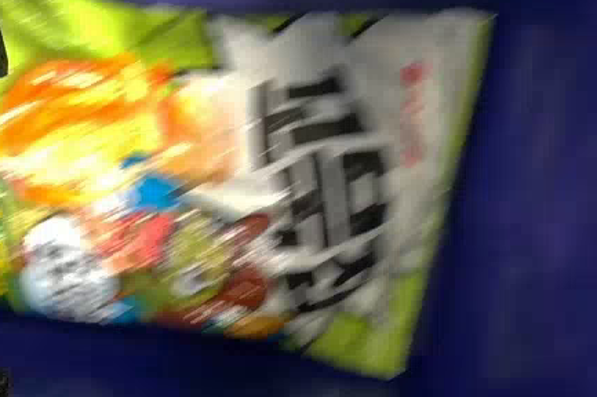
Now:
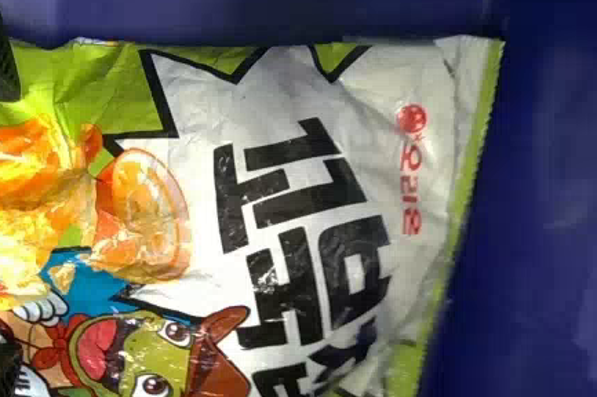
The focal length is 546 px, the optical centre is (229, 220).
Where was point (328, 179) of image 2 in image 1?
[344, 116]
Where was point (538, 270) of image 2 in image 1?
[516, 196]
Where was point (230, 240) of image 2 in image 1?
[264, 157]
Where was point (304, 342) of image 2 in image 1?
[319, 250]
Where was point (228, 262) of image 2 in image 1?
[260, 175]
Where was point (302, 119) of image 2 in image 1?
[326, 68]
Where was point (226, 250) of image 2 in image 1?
[260, 165]
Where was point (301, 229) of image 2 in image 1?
[319, 153]
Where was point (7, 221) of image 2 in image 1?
[89, 131]
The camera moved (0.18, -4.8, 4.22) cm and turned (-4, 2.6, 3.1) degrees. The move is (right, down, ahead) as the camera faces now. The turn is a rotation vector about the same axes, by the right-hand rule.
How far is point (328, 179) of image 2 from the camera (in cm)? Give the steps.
Same point in image 1: (344, 116)
Lens distortion: small
Without the rotation = (344, 116) rotated by (4, -2.6, -3.1) degrees = (313, 71)
Shift in y = 71 - 179 = -108 px
Pixels from centre = 71 - 220 = -149 px
Depth = (focal length * move down - pixels from centre * move ahead) / shift = (546 * (-4.8) - (-149) * 4.22) / (-108) = (-2620.8 - (-628.78)) / (-108) = -1992.02 / (-108) = 18.4 cm
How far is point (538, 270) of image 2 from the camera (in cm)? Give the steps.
Same point in image 1: (516, 196)
Lens distortion: small
Without the rotation = (516, 196) rotated by (4, -2.6, -3.1) degrees = (484, 144)
Shift in y = 144 - 270 = -126 px
Pixels from centre = 144 - 220 = -76 px
Depth = (focal length * move down - pixels from centre * move ahead) / shift = (546 * (-4.8) - (-76) * 4.22) / (-126) = (-2620.8 - (-320.72)) / (-126) = -2300.08 / (-126) = 18.3 cm
